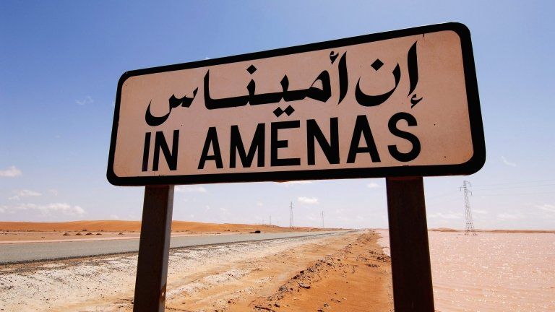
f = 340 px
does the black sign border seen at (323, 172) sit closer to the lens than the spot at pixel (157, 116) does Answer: yes
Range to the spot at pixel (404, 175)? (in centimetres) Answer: 132.4 centimetres
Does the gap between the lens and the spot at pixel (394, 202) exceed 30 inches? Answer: yes
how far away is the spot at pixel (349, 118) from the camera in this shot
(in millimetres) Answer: 1421 millimetres
